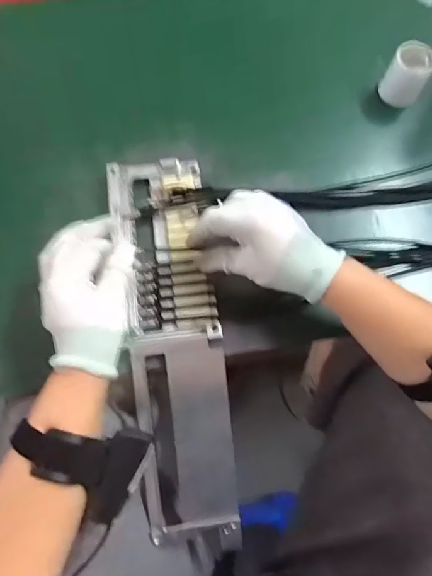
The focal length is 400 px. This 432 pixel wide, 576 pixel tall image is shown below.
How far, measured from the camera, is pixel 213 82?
642 mm

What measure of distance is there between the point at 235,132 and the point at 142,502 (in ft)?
1.781

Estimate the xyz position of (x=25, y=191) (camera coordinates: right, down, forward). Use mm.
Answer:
(-301, -153, 637)

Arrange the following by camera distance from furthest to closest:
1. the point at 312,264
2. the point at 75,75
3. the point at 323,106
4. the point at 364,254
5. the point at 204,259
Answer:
the point at 75,75 → the point at 323,106 → the point at 364,254 → the point at 204,259 → the point at 312,264

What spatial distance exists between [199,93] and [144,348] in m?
0.465

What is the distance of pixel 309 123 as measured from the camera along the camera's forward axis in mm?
585

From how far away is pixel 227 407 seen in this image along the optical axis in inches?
15.35

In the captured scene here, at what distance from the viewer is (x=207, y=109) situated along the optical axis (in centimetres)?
66.0

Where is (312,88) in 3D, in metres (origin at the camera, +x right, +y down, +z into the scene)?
(0.137, -0.282, 0.570)

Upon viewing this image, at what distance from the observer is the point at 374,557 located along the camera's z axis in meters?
0.419

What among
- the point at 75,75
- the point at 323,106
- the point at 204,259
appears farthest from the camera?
the point at 75,75

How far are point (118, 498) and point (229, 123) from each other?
55.9cm

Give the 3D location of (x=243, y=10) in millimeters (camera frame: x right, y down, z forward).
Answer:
(40, -405, 588)

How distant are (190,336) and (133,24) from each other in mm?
528

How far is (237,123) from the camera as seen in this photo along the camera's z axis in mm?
652

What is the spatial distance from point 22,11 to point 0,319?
0.449 meters

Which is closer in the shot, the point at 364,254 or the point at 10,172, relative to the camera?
the point at 364,254

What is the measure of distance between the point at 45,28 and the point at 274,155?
39.0cm

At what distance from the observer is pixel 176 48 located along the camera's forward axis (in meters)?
0.635

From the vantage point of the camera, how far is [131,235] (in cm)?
41.5

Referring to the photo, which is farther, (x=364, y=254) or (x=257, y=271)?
(x=364, y=254)

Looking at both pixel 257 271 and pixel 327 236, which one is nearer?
pixel 257 271

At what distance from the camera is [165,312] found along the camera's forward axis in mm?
402
